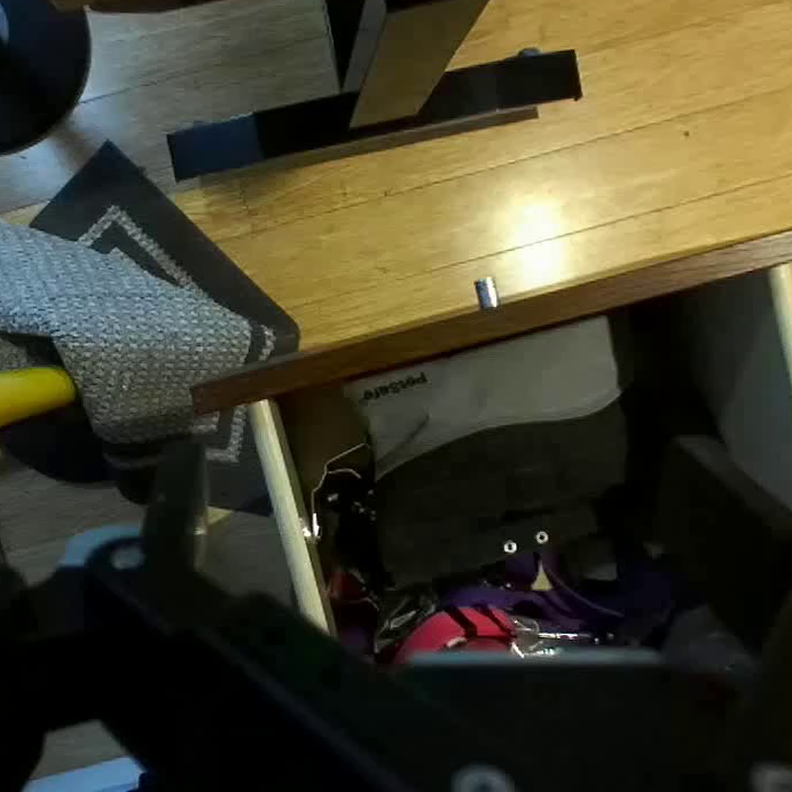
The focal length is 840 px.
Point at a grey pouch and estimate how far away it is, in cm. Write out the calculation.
Pixel: (496, 390)
Edges: (374, 485), (625, 418)
Span in pixels = sqrt((625 - 374)**2 + (485 - 418)**2) = 260 px
Real span ~ 16.6 cm
Distance = focal length * real span / span in pixels = 840 * 16.6 / 260 = 53.6 cm
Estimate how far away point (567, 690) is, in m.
0.094
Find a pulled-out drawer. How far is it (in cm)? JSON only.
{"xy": [530, 316], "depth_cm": 43.7}
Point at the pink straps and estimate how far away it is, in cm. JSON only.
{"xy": [459, 628], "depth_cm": 56.7}
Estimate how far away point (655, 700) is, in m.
0.092
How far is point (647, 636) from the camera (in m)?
0.582
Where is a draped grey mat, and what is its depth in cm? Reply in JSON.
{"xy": [48, 292], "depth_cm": 119.0}
